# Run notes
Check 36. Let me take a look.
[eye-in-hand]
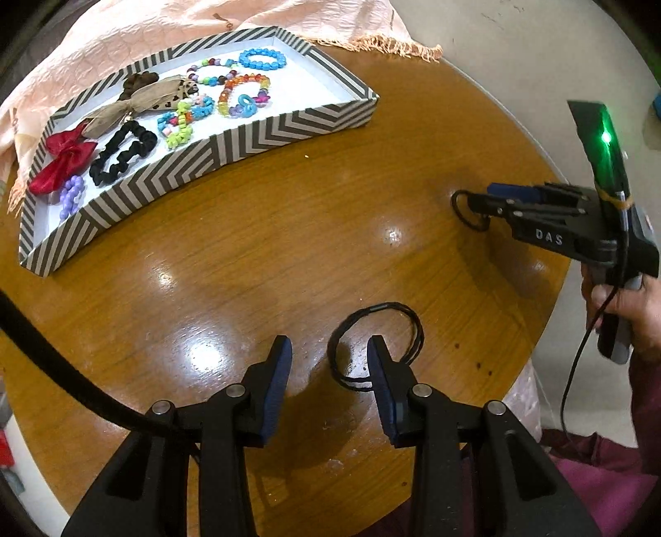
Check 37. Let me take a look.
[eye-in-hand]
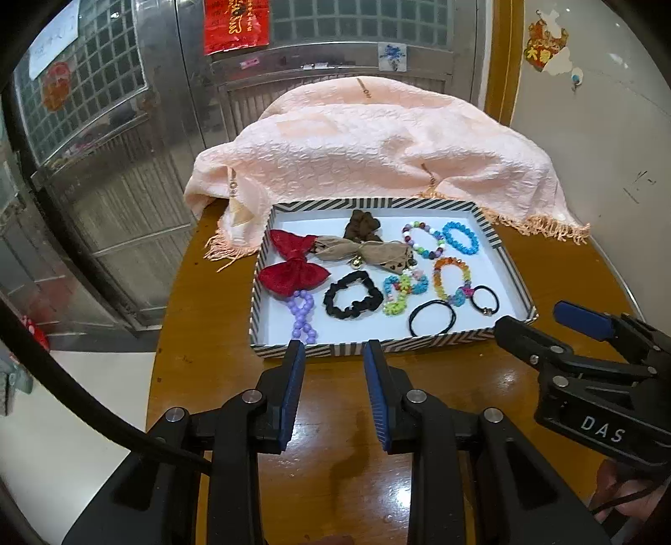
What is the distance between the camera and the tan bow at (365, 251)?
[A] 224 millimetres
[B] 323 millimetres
[B] 323 millimetres
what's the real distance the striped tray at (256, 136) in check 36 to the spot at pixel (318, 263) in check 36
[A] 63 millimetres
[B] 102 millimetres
[B] 102 millimetres
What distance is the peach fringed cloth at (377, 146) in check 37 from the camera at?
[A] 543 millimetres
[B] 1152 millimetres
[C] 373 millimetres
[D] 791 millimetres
[C] 373 millimetres
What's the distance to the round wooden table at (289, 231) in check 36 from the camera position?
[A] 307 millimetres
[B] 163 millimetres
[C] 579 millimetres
[B] 163 millimetres
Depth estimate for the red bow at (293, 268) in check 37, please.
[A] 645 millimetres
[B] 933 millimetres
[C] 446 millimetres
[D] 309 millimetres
[D] 309 millimetres
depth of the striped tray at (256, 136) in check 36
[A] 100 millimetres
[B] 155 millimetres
[B] 155 millimetres
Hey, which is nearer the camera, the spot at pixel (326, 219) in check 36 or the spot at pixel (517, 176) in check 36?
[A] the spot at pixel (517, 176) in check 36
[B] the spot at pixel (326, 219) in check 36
[B] the spot at pixel (326, 219) in check 36
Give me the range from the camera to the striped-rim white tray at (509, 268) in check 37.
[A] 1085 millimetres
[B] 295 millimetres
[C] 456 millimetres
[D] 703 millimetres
[B] 295 millimetres
